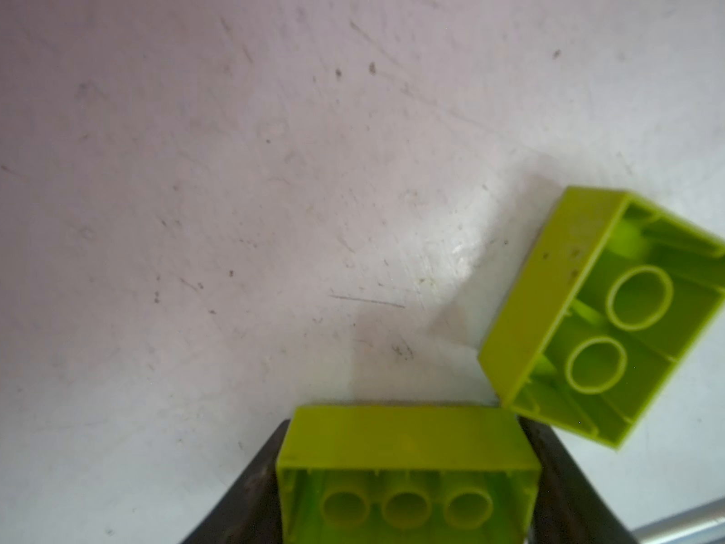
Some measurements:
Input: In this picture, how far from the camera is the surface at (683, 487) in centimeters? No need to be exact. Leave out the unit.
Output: 10
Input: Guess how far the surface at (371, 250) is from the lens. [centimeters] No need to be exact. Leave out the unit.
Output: 8
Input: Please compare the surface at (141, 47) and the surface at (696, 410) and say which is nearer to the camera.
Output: surface at (141, 47)
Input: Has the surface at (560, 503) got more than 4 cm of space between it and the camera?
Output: Yes
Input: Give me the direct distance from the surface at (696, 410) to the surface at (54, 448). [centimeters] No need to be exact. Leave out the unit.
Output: 21
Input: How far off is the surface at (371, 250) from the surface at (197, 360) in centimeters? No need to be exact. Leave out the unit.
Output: 6
